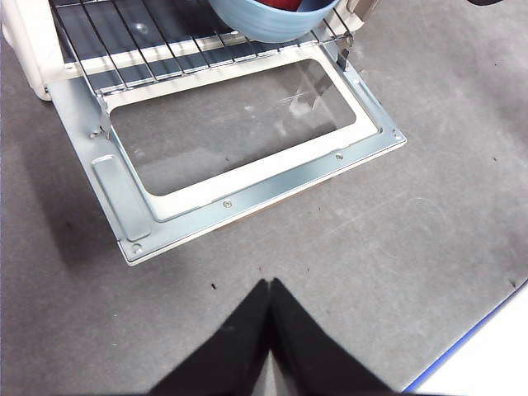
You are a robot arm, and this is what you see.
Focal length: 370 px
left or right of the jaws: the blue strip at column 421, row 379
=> right
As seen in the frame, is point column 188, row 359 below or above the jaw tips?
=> below
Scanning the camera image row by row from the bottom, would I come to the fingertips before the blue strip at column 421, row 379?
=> no
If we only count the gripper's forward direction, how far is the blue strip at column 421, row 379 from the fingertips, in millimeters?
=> approximately 152mm
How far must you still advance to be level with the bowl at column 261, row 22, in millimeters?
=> approximately 252mm
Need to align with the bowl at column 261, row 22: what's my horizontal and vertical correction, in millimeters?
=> 9mm to the left; 100mm up
